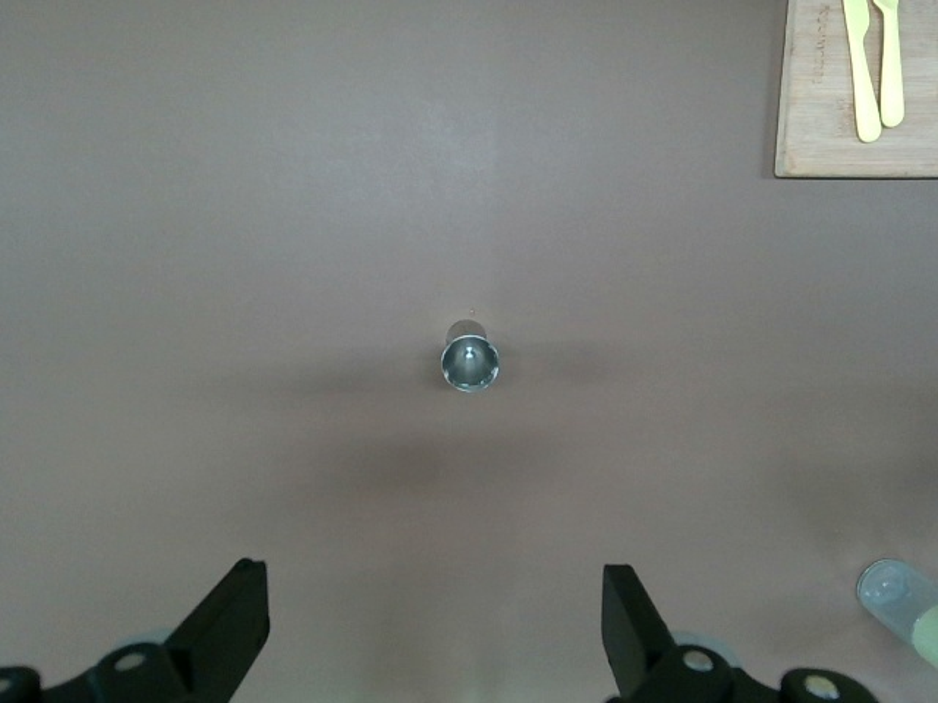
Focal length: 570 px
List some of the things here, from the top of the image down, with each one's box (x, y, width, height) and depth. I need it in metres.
wooden cutting board: [775, 0, 163, 179]; 0.545 m
yellow knife: [843, 0, 39, 142]; 0.524 m
small metallic cup: [441, 319, 59, 74]; 0.480 m
clear plastic bottle: [857, 559, 81, 109]; 0.635 m

